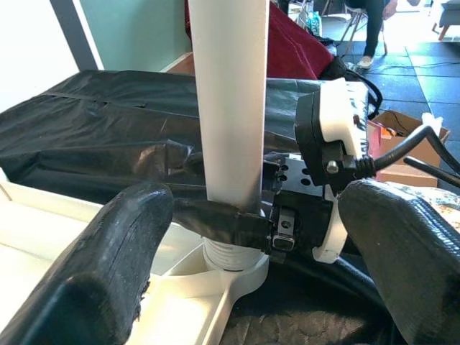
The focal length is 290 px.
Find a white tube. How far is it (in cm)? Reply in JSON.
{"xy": [228, 28], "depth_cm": 16.2}
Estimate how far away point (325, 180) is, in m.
0.164
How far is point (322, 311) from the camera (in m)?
0.229
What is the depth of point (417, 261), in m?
0.064
